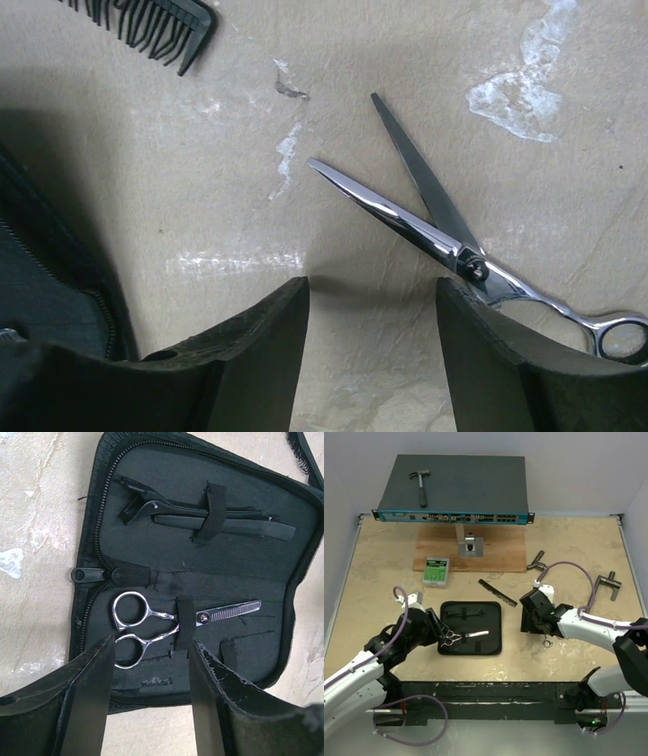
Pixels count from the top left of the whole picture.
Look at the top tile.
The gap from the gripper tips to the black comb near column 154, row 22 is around 11.9 centimeters.
